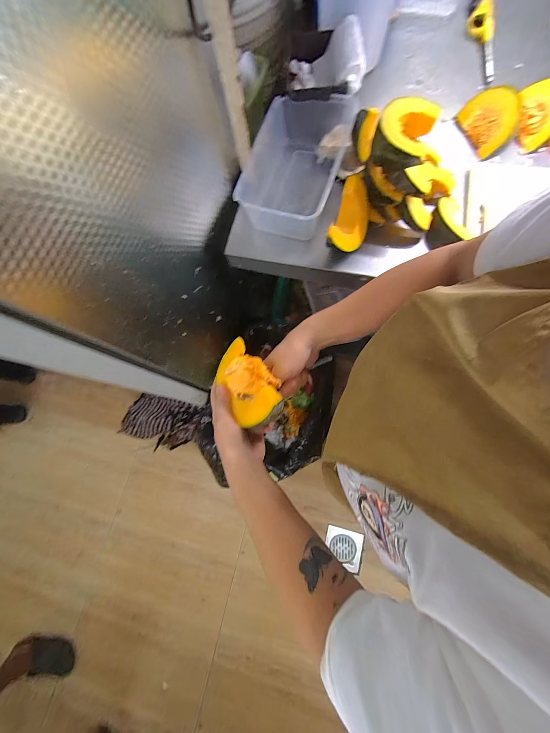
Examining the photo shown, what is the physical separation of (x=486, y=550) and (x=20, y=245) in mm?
801

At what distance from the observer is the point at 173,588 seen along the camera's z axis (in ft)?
3.713

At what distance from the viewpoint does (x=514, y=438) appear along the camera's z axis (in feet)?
0.502

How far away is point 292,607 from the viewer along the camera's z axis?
10.21 inches

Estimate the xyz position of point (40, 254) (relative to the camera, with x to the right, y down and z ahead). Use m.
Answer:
(-0.493, -0.236, 0.565)

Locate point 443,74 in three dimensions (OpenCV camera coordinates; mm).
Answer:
(391, -677, 622)

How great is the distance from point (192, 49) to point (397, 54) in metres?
0.577

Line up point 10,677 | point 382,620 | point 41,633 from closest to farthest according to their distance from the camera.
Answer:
point 382,620
point 10,677
point 41,633

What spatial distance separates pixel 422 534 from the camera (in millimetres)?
172

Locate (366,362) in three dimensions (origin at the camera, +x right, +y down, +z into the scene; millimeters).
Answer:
(94, -4, 275)

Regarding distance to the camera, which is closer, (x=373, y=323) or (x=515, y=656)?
(x=515, y=656)

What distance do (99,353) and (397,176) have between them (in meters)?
0.528

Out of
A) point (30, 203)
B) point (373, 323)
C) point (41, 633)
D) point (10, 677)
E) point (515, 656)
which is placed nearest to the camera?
point (515, 656)

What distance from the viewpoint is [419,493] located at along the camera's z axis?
0.572ft

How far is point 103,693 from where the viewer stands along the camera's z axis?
1053mm

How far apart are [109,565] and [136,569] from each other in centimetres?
13.8

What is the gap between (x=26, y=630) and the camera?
1122 millimetres

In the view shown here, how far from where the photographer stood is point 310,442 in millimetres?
791

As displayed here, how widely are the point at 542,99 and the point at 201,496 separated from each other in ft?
5.035

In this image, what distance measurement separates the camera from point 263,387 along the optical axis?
1.111 feet

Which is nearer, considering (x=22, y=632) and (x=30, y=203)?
(x=30, y=203)

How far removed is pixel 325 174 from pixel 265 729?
1811 mm
